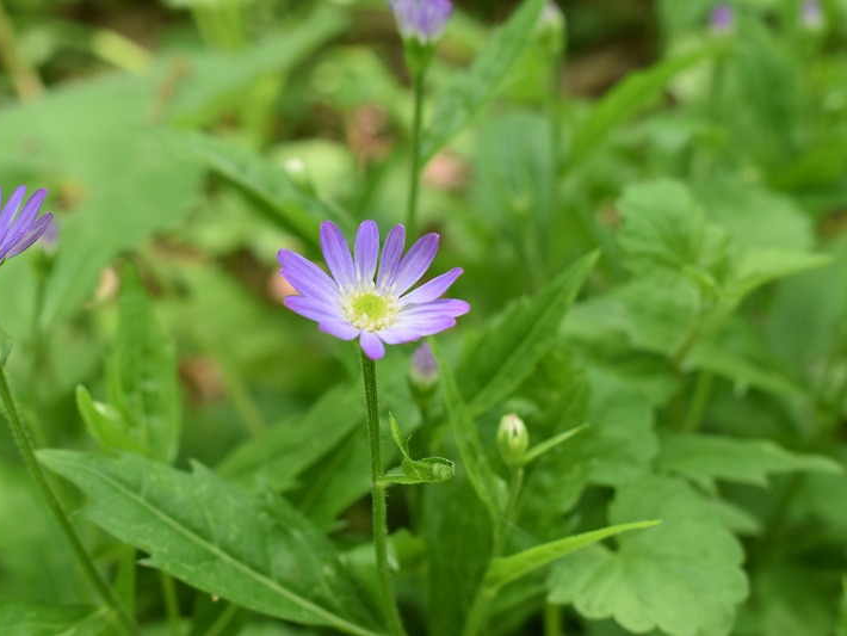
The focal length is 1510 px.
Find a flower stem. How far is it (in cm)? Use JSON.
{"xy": [38, 473], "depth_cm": 26.7}
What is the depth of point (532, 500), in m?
0.300
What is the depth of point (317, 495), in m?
0.314
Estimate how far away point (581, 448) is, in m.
0.309
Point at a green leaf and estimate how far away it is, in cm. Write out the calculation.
Pixel: (220, 538)
Edge pixels: (41, 452), (375, 615)
Size in pixels = sqrt((375 - 41)^2 + (615 - 452)^2) = 372 px
Actual size ≈ 6.9 cm
Distance = focal length * actual size / size in pixels = 1510 * 6.9 / 372 = 28.0 cm
